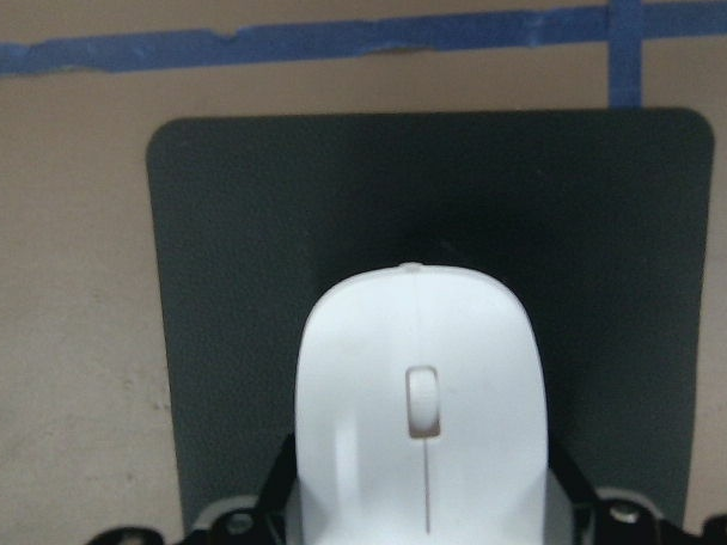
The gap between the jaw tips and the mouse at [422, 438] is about 29 mm.
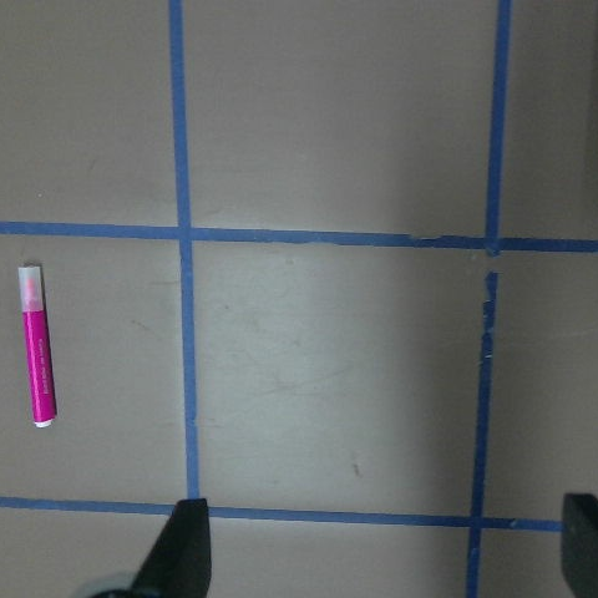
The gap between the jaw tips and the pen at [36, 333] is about 400 mm.
